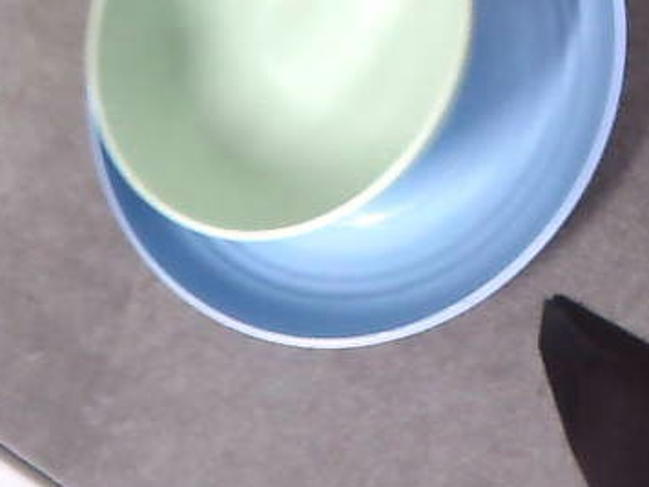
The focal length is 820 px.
[INFO] remaining TCP advance to the bowl at (279, 28) (inches): 8.2
[INFO] sideways offset of the bowl at (279, 28) from fingertips (inches; count left as positive): -0.6
